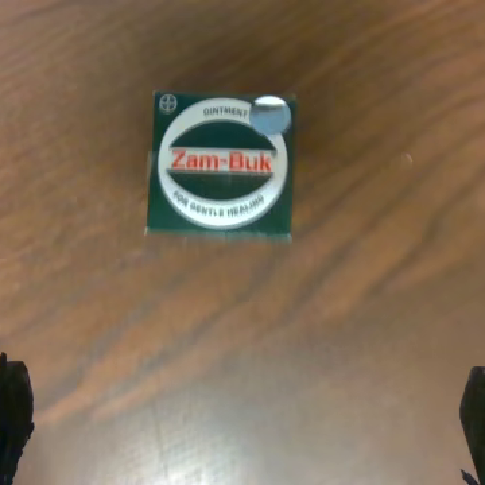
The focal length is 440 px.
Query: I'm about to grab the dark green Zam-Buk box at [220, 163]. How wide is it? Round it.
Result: 6 centimetres
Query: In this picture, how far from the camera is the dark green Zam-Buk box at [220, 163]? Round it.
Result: 19 centimetres
